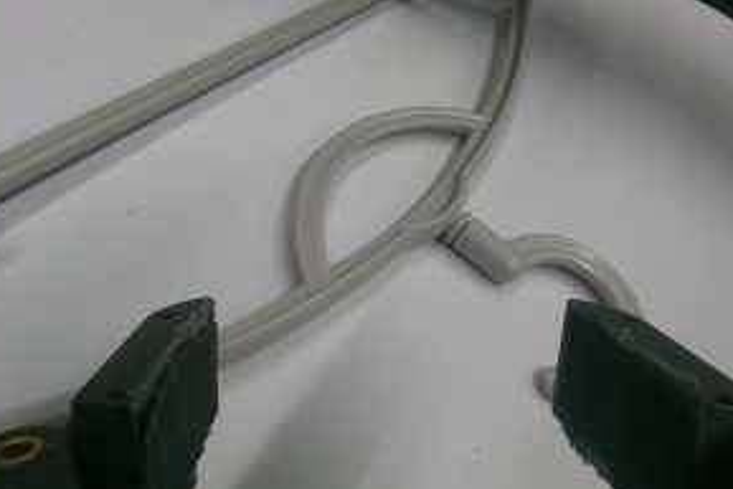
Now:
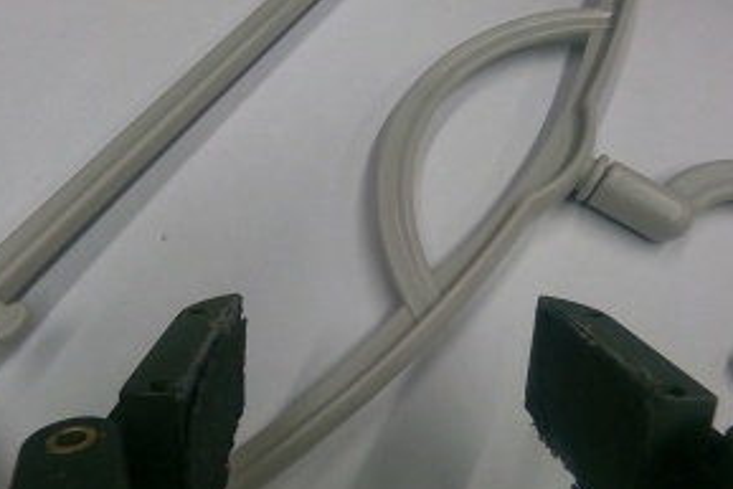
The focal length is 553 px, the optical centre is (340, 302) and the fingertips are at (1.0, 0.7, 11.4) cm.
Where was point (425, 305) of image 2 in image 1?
[319, 287]
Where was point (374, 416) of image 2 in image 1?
[263, 365]
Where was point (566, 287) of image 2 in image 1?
[432, 304]
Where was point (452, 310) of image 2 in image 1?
[340, 293]
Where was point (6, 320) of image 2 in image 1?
out of view
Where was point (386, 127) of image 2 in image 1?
[309, 163]
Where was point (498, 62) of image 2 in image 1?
[405, 133]
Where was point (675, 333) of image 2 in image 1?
[500, 349]
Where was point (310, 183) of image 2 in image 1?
[245, 186]
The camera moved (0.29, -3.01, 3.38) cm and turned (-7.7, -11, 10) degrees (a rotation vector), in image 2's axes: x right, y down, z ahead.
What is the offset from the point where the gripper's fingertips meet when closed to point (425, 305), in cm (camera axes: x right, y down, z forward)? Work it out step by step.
Match in image 1: (319, 287)
Lens distortion: small
With the camera's turn undone = (319, 287) rotated by (7.7, 11, -10) degrees = (417, 206)
Shift in y = 206 - 305 = -99 px
Pixels from centre = 206 - 302 = -96 px
Depth = (focal length · move down - pixels from centre · move ahead) / shift = (553 · (-3.01) - (-96) · 3.38) / (-99) = (-1664.53 - (-324.48)) / (-99) = -1340.05 / (-99) = 13.5 cm
Right of the camera = (x - centre x) · depth / focal length = (425 - 340) · 13.5 / 553 = 2.1 cm
Down from the camera = (y - centre y) · depth / focal length = (305 - 302) · 13.5 / 553 = 0.1 cm
From the fingertips = (right, down, depth) - fingertips = (2.1, 0.1, 13.5) - (1.0, 0.7, 11.4) = (1.1, -0.6, 2.1) cm
Between the fingers? no
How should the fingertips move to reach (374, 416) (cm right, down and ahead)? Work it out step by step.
Match in image 1: (263, 365)
Lens distortion: small
With the camera's turn undone = (263, 365) rotated by (7.7, 11, -10) degrees = (375, 293)
Shift in y = 293 - 416 = -123 px
Pixels from centre = 293 - 302 = -9 px
Depth = (focal length · move down - pixels from centre · move ahead) / shift = (553 · (-3.01) - (-9) · 3.38) / (-123) = (-1664.53 - (-30.42)) / (-123) = -1634.11 / (-123) = 13.3 cm
Right of the camera = (x - centre x) · depth / focal length = (374 - 340) · 13.3 / 553 = 0.8 cm
Down from the camera = (y - centre y) · depth / focal length = (416 - 302) · 13.3 / 553 = 2.7 cm
From the fingertips = (right, down, depth) - fingertips = (0.8, 2.7, 13.3) - (1.0, 0.7, 11.4) = (-0.2, 2.0, 1.9) cm
Between the fingers? no
